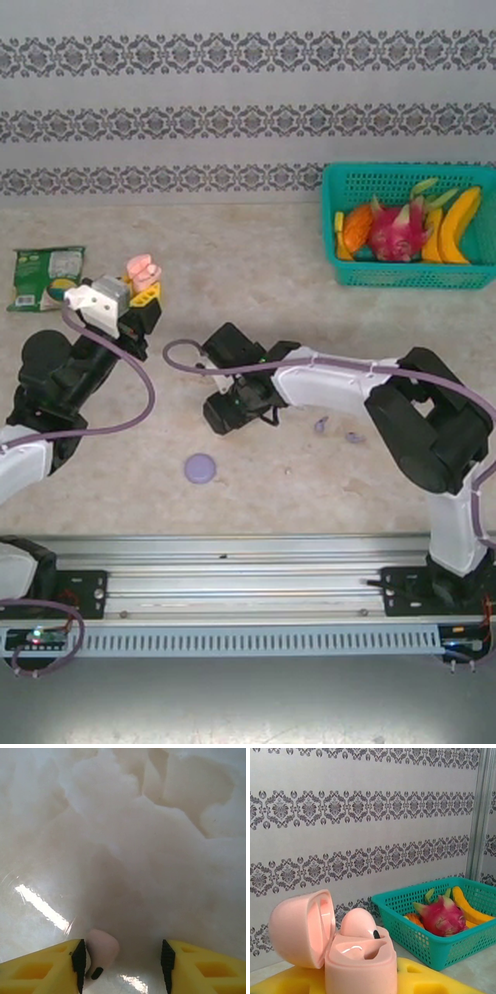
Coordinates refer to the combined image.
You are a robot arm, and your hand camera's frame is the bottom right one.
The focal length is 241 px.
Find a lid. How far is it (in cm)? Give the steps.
Position in the image: (301, 927)
Opposite edges: (297, 896), (308, 968)
Span in pixels = √((308 − 297)² + (968 − 896)²) = 73 px
Actual span ≈ 2.1 cm
Distance from the camera = focal length × actual span / span in pixels = 241 × 2.1 / 73 = 6.9 cm
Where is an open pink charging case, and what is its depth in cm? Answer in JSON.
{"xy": [356, 979], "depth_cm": 6.0}
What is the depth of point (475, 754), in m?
0.727
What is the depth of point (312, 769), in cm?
48.5
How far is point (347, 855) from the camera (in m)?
0.579
